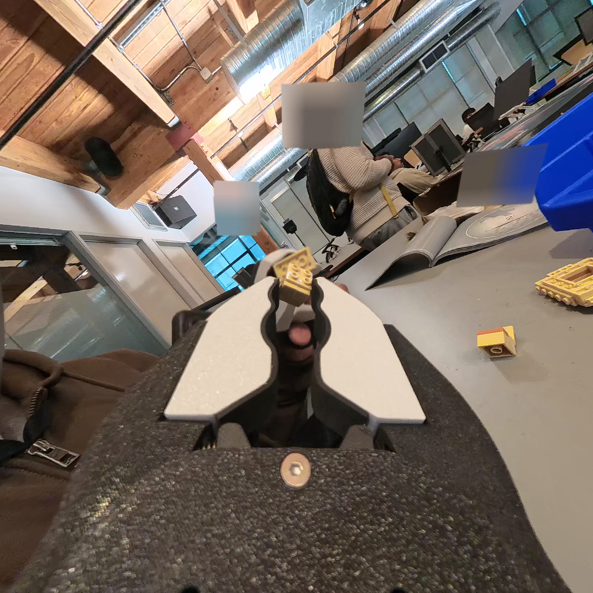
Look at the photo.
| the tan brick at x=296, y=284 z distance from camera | 0.137 meters |
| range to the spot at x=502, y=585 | 0.038 meters |
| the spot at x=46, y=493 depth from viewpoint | 0.172 meters |
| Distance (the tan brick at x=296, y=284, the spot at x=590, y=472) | 0.149 meters |
